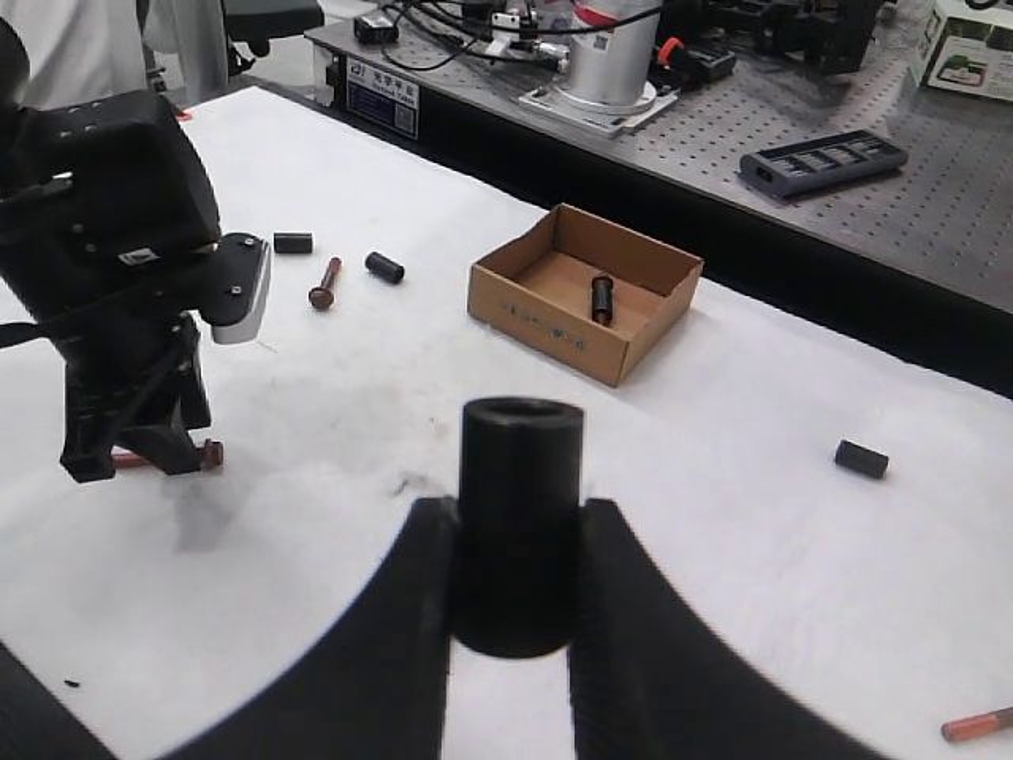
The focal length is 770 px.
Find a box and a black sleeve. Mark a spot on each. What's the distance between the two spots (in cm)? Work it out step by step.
Box: at (546, 309), depth ≈ 61.1 cm
Black sleeve: at (519, 450), depth ≈ 10.7 cm
Offset across the image ≈ 4.9 cm
Depth offset = 61.1 - 10.7 = 50.4 cm
Distance = sqrt(offset across the image^2 + depth offset^2) = sqrt(4.9^2 + 50.4^2) = 50.6 cm
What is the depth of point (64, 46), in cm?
96.3
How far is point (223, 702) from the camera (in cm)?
40.1
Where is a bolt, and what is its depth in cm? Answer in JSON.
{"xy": [323, 284], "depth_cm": 66.3}
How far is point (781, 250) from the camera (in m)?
0.748
